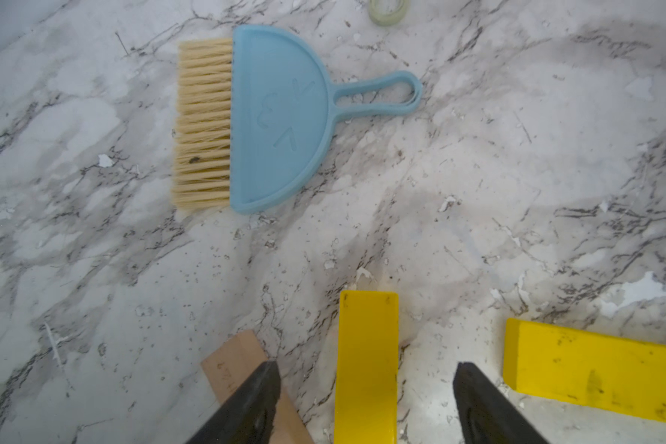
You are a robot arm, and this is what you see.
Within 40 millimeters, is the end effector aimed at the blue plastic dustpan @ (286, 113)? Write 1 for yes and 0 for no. 0
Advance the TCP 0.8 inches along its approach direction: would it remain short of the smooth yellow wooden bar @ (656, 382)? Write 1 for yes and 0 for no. 0
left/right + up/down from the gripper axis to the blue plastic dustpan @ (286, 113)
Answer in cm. left by 5.0, up by 7.7
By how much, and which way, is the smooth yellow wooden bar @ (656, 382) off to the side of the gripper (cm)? right by 13.1
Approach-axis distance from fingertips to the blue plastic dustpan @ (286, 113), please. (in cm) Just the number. 11.4
